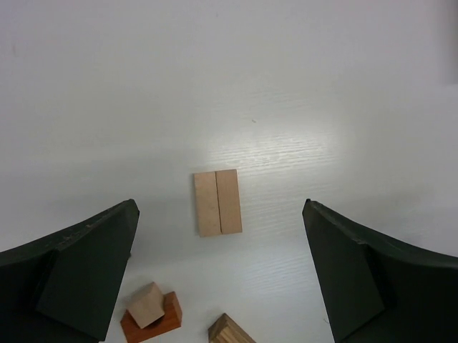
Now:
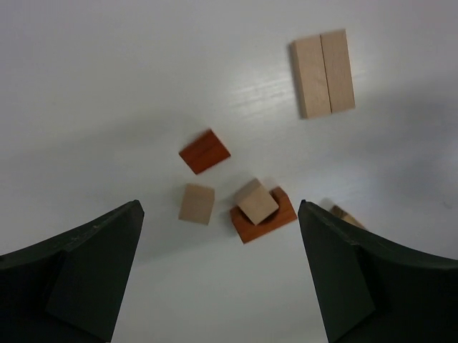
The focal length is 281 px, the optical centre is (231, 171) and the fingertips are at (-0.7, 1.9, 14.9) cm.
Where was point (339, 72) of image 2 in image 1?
[230, 203]
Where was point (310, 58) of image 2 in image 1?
[206, 189]
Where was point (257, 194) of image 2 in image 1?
[146, 300]
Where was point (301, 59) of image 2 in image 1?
[198, 189]
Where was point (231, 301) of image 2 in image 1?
out of view
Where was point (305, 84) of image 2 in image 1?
[201, 209]
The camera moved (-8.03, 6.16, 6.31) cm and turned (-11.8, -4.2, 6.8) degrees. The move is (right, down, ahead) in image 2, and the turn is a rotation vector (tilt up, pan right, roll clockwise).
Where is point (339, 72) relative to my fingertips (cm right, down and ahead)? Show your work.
Match in image 1: (230, 203)
Lens distortion: small
Corrected for the turn = (230, 203) rotated by (11.8, 4.2, -6.8) degrees = (251, 144)
Disparity in x = 251 − 339 = -88 px
Pixels from centre = 251 − 231 = 20 px
Depth = (focal length × move right − pixels from centre × move ahead) ÷ disparity = (281 × (-8.03) − 20 × 6.31) ÷ (-88) = (-2256.43 − 126.2) ÷ (-88) = -2382.63 ÷ (-88) = 27.1 cm
Right of the camera = (x − centre x) × depth ÷ focal length = (339 − 231) × 27.1 ÷ 281 = 10.4 cm
Down from the camera = (y − centre y) × depth ÷ focal length = (72 − 171) × 27.1 ÷ 281 = -9.5 cm
From the fingertips = (right, down, depth) − fingertips = (10.4, -9.5, 27.1) − (-0.7, 1.9, 14.9) = (11.1, -11.4, 12.2) cm
Would the fingertips close on that exact spot? no
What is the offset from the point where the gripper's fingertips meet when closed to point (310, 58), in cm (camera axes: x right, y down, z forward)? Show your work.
Match in image 1: (206, 189)
Lens distortion: small
Corrected for the turn = (206, 189) rotated by (11.8, 4.2, -6.8) degrees = (225, 133)
Disparity in x = 225 − 310 = -85 px
Pixels from centre = 225 − 231 = -6 px
Depth = (focal length × move right − pixels from centre × move ahead) ÷ disparity = (281 × (-8.03) − (-6) × 6.31) ÷ (-85) = (-2256.43 − (-37.86)) ÷ (-85) = -2218.57 ÷ (-85) = 26.1 cm
Right of the camera = (x − centre x) × depth ÷ focal length = (310 − 231) × 26.1 ÷ 281 = 7.3 cm
Down from the camera = (y − centre y) × depth ÷ focal length = (58 − 171) × 26.1 ÷ 281 = -10.5 cm
From the fingertips = (right, down, depth) − fingertips = (7.3, -10.5, 26.1) − (-0.7, 1.9, 14.9) = (8.0, -12.4, 11.2) cm
Would the fingertips close on that exact spot? no
